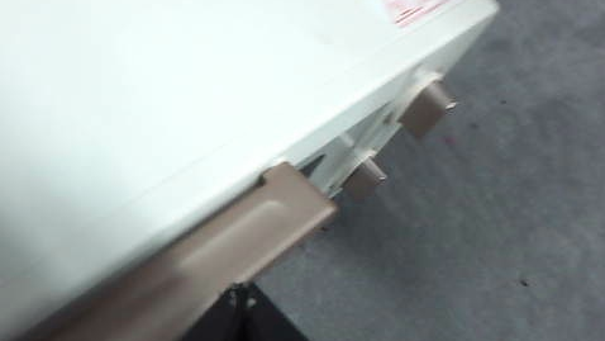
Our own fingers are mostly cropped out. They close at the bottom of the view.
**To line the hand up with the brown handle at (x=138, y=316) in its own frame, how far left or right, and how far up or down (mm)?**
The gripper should go 31 mm left and 23 mm down.

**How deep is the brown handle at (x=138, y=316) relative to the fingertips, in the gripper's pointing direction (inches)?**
1.5 in in the pointing direction.

